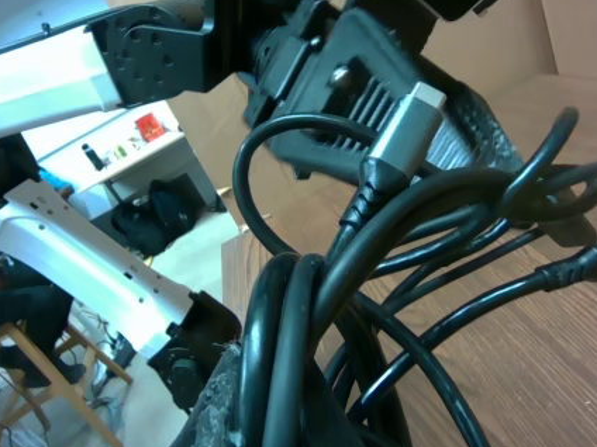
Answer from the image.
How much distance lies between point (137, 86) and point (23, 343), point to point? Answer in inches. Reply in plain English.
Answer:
They're about 61.0 in apart.
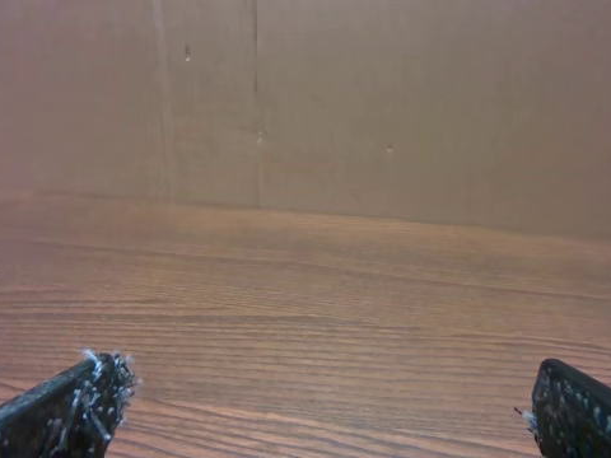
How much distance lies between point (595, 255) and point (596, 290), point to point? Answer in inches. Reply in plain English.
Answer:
They're about 3.9 in apart.
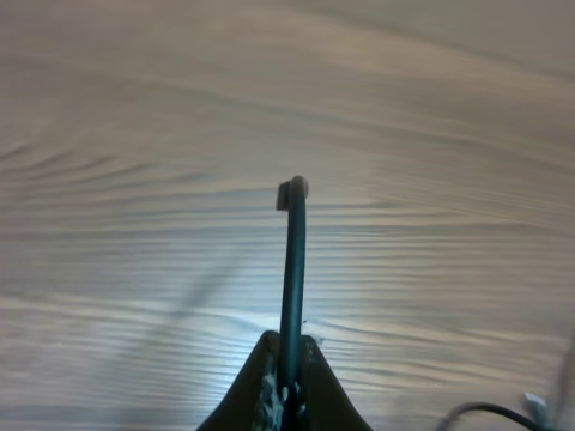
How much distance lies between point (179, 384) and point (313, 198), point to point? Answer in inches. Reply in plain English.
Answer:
They're about 7.7 in apart.
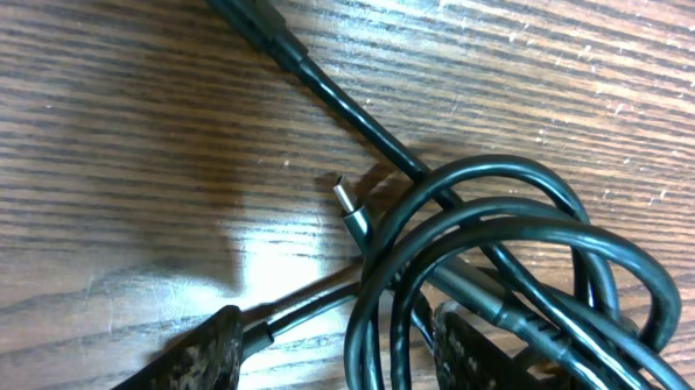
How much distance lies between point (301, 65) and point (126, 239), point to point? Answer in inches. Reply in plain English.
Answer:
They're about 2.4 in apart.
